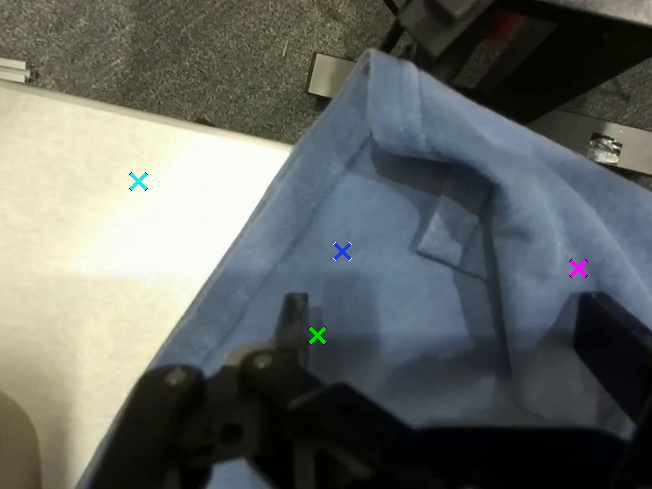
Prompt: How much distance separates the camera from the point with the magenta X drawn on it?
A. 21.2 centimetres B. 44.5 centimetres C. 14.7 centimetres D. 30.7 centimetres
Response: C

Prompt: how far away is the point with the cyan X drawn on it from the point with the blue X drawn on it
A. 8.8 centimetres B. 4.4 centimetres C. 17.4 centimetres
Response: A

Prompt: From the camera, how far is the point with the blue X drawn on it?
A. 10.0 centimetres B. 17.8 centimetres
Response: B

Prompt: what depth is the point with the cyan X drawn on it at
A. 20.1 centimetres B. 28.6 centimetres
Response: A

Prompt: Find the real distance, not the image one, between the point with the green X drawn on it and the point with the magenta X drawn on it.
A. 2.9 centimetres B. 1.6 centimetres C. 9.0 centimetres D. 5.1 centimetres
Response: C

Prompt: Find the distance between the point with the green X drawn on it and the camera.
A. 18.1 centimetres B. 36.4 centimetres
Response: A

